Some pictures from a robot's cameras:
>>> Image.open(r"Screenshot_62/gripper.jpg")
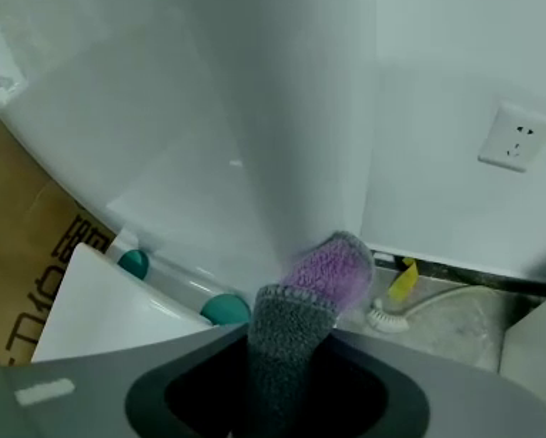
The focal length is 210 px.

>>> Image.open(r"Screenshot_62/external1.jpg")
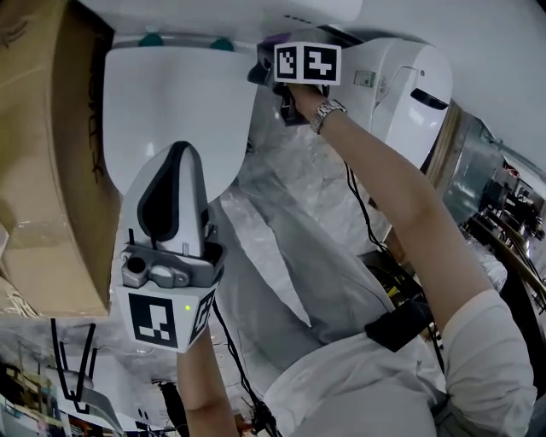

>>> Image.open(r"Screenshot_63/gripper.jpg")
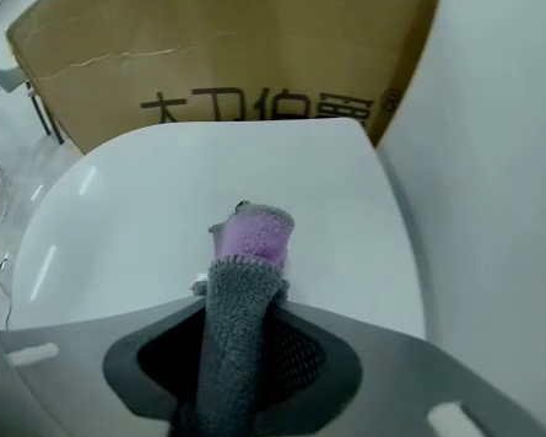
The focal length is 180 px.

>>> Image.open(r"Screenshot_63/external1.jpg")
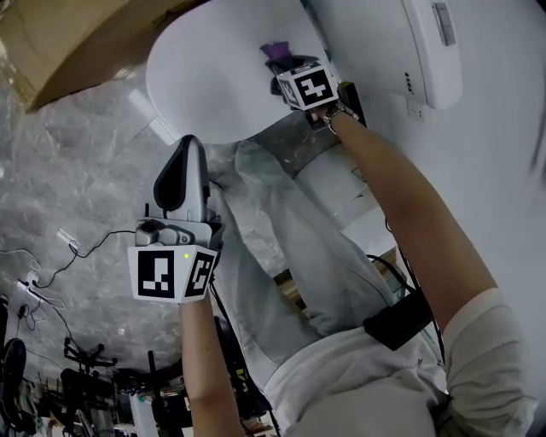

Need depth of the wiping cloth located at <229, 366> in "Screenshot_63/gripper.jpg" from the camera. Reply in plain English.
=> Along the camera's viewing axis, the wiping cloth located at <229, 366> in "Screenshot_63/gripper.jpg" is 7.2 cm out.
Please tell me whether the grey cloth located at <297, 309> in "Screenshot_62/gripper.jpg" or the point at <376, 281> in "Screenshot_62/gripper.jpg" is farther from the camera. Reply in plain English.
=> Between the grey cloth located at <297, 309> in "Screenshot_62/gripper.jpg" and the point at <376, 281> in "Screenshot_62/gripper.jpg", the more distant from the lens is the point at <376, 281> in "Screenshot_62/gripper.jpg".
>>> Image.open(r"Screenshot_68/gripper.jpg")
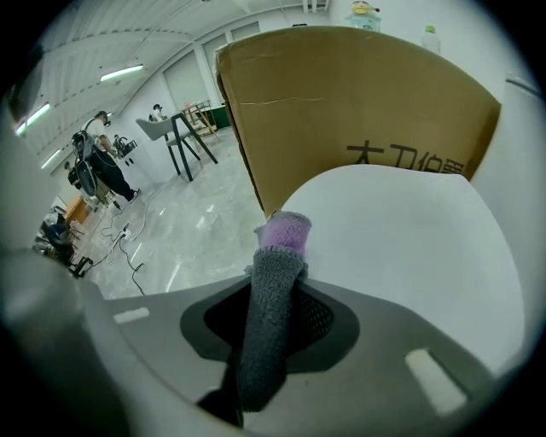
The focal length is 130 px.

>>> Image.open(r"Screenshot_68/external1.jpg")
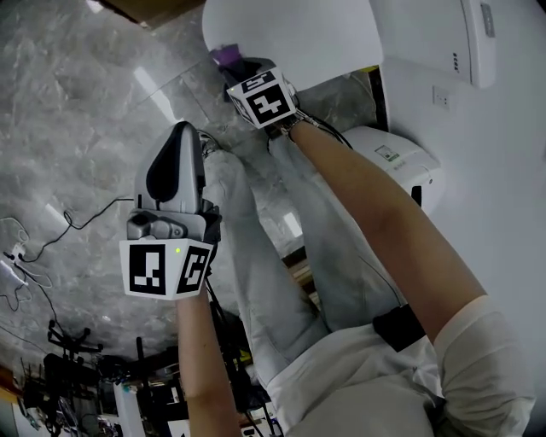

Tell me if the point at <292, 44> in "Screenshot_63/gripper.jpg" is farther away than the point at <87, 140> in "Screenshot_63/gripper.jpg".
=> no
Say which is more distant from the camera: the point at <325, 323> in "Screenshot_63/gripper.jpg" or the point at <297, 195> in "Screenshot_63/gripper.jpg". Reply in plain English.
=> Of the point at <325, 323> in "Screenshot_63/gripper.jpg" and the point at <297, 195> in "Screenshot_63/gripper.jpg", the one sitting further away is the point at <297, 195> in "Screenshot_63/gripper.jpg".
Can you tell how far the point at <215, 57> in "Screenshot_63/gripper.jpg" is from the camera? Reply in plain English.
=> From the lens, the point at <215, 57> in "Screenshot_63/gripper.jpg" is about 16.7 cm away.
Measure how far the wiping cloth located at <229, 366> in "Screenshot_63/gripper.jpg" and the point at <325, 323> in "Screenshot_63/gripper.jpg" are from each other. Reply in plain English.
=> In the real scene, the wiping cloth located at <229, 366> in "Screenshot_63/gripper.jpg" and the point at <325, 323> in "Screenshot_63/gripper.jpg" are separated by 4.7 cm, point to point.
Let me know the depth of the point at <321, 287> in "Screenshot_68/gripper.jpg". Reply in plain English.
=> The point at <321, 287> in "Screenshot_68/gripper.jpg" lies at roughly 7.7 cm from the camera.
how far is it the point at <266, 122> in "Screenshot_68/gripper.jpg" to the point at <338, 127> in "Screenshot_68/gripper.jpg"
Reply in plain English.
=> Between the point at <266, 122> in "Screenshot_68/gripper.jpg" and the point at <338, 127> in "Screenshot_68/gripper.jpg", the distance is 13.3 cm.
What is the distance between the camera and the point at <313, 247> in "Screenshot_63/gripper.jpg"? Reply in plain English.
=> Judging by eye, the point at <313, 247> in "Screenshot_63/gripper.jpg" is 17.8 cm from the camera.
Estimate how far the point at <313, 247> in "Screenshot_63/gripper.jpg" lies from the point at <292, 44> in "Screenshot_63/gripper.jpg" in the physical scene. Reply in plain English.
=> Between the point at <292, 44> in "Screenshot_63/gripper.jpg" and the point at <313, 247> in "Screenshot_63/gripper.jpg", the distance is 21.9 cm.
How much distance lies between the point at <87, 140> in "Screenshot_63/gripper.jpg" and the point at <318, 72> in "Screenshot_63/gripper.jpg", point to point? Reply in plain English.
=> The distance separating the point at <87, 140> in "Screenshot_63/gripper.jpg" and the point at <318, 72> in "Screenshot_63/gripper.jpg" is roughly 42.9 cm.
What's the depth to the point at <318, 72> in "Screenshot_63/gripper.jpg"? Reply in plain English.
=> The distance between the lens and the point at <318, 72> in "Screenshot_63/gripper.jpg" is 19.1 cm.
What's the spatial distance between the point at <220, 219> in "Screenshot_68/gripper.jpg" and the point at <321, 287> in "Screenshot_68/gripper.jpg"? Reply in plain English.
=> Going straight from the point at <220, 219> in "Screenshot_68/gripper.jpg" to the point at <321, 287> in "Screenshot_68/gripper.jpg" covers 76.3 cm.
